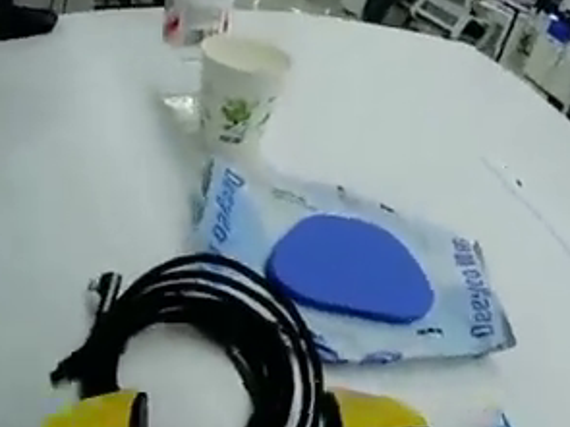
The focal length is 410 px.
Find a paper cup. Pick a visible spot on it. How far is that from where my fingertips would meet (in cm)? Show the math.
Where the fingertips would meet: at (268, 387), depth ≈ 12.8 cm
Paper cup: at (246, 72), depth ≈ 27.1 cm
Ahead = object depth - fingertip depth = 27.1 - 12.8 = 14.3 cm
Right of the fingertips ≈ -0.3 cm
Down from the fingertips ≈ -15.8 cm
Total distance = sqrt(ahead^2 + right^2 + down^2) = sqrt(14.3^2 + (-0.3)^2 + (-15.8)^2) = 21.3 cm
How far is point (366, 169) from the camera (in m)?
0.357
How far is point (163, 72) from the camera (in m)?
0.428
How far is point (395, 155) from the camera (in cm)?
38.6
